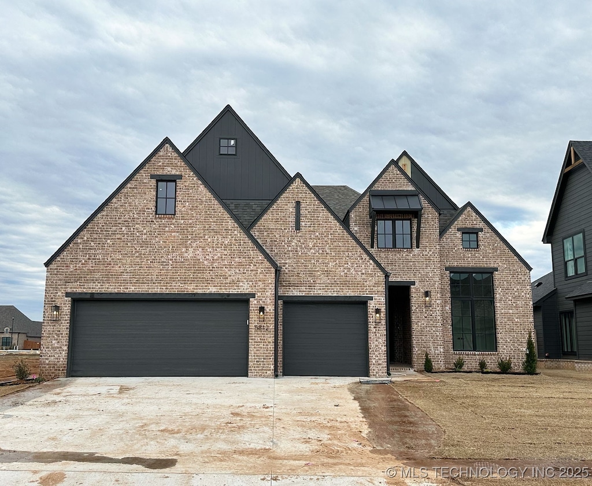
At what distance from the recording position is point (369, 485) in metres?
6.32

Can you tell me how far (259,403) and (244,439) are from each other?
318 centimetres

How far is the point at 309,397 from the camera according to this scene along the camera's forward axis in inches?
491

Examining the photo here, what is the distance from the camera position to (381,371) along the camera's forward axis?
16672 millimetres

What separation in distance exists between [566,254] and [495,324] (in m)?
6.41

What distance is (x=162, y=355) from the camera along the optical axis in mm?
15961

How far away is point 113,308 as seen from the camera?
16109 millimetres

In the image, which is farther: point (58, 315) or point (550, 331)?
point (550, 331)

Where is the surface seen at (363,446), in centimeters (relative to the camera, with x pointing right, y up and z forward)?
(111, -333, 818)

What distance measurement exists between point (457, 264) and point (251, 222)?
29.8 ft

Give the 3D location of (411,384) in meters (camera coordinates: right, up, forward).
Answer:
(3.54, -4.32, 15.24)

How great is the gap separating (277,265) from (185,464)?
983 cm

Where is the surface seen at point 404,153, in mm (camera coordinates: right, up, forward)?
(5245, 4322, 24125)

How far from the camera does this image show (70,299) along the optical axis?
15.9 metres

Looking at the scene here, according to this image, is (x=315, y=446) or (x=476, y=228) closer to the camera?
(x=315, y=446)

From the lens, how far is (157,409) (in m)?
10.7

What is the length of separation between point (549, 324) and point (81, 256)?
71.7 ft

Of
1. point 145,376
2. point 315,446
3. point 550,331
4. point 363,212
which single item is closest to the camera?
point 315,446

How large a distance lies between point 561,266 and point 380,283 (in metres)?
12.7

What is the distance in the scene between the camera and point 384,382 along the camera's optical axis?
50.7 feet

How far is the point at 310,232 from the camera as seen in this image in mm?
17453

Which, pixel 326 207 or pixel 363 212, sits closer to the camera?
pixel 326 207

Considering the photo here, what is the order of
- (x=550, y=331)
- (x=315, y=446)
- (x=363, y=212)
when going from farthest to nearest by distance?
1. (x=550, y=331)
2. (x=363, y=212)
3. (x=315, y=446)
